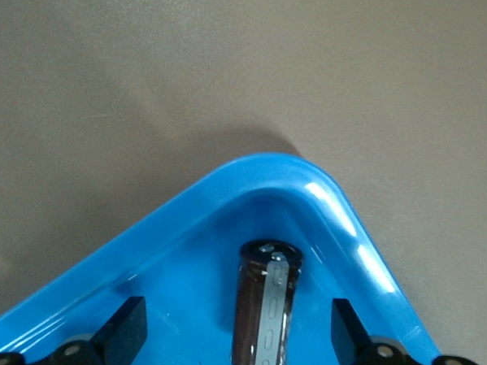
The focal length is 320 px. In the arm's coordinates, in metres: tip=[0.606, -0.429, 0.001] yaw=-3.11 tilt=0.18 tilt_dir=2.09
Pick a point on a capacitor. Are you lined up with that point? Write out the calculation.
Capacitor: pixel (267, 311)
Going straight down, the gripper lands at: (238, 315)
Gap right in the picture: about 0.013 m
Gap up in the picture: about 0.019 m
Picture right, in the arm's axes = (cos(yaw), sin(yaw)) = (cos(-3.11), sin(-3.11)) = (-1.000, -0.032)
Picture up, in the arm's axes = (-sin(yaw), cos(yaw)) = (0.032, -1.000)
Move = gap right * picture right + gap up * picture up = 0.013 * (-1.000, -0.032) + 0.019 * (0.032, -1.000) = (-0.012, -0.019) m
Goal = tip + move = (0.606, -0.429) + (-0.012, -0.019) = (0.594, -0.448) m
Length of the move = sqrt((-0.012)^2 + (-0.019)^2) = 0.022 m
Lined up (within 0.02 m)? 0.022 >= 0.02, so no
